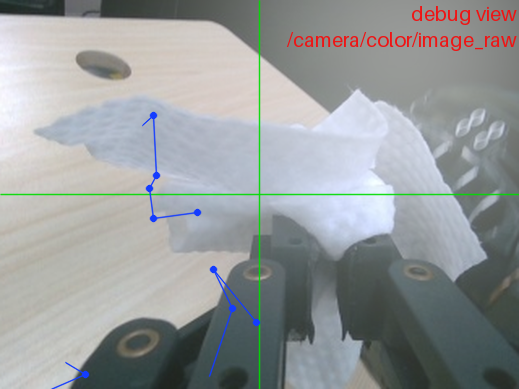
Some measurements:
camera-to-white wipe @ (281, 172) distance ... 9 cm
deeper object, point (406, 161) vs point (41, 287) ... Point (41, 287)
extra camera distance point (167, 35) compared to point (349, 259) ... 38 cm
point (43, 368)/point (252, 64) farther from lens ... Point (252, 64)
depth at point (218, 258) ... 26 cm
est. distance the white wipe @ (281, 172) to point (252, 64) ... 45 cm
